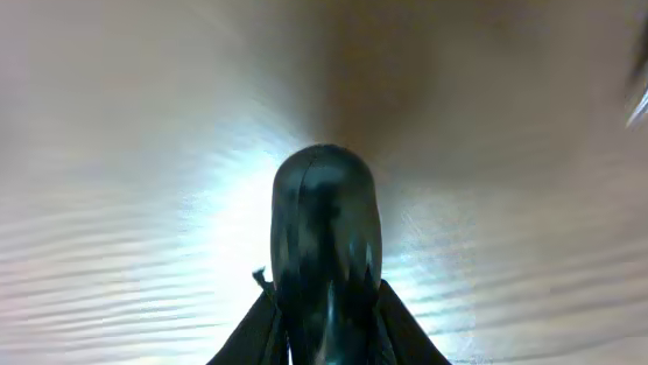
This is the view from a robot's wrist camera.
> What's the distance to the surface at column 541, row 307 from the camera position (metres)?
0.142m
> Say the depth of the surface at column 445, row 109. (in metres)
0.121m
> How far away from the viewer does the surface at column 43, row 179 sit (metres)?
0.143m
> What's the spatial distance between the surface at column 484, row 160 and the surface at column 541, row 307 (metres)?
0.063m
